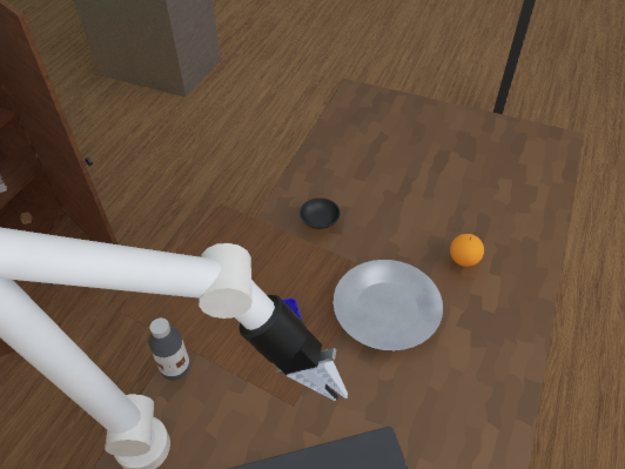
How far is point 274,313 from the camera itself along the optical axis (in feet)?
2.45

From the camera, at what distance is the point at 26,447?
5.461 feet

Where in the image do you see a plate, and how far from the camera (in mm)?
(388, 305), 1109 mm

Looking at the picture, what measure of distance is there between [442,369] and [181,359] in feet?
1.49

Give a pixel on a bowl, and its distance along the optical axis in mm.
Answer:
(320,213), 1271 mm

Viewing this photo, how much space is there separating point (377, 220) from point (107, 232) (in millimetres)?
1049

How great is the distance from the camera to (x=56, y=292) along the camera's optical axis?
202.3cm

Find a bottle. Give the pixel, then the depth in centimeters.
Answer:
[168,350], 94.6 centimeters

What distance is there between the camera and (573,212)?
7.375 feet

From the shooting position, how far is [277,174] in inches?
94.64

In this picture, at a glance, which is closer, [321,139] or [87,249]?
[87,249]

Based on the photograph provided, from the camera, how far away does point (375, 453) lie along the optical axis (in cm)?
91.6

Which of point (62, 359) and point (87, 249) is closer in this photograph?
point (87, 249)

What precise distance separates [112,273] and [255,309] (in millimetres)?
189

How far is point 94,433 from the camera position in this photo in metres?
1.69

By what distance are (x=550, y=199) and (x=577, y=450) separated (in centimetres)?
80.4

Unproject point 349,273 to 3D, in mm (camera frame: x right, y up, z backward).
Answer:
(73, -76, -1140)

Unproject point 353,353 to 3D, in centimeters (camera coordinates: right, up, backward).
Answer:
(7.4, -21.5, -104.8)

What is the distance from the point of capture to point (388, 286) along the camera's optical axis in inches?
44.82
